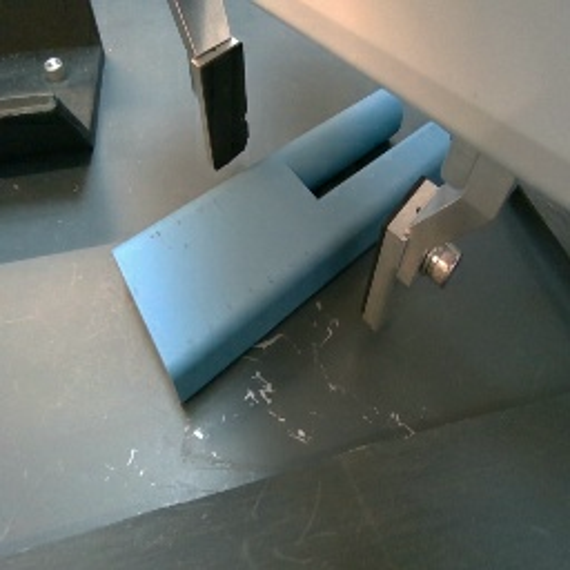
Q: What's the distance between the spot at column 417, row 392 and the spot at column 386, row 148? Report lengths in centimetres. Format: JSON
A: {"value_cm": 10.3}
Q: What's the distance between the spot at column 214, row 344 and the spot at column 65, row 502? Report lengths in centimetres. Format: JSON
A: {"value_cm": 5.8}
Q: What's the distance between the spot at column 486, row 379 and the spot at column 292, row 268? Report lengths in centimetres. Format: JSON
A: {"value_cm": 7.9}
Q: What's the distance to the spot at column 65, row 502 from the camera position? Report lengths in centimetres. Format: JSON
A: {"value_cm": 10.6}
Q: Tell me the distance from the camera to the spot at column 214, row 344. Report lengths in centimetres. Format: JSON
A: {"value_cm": 11.3}
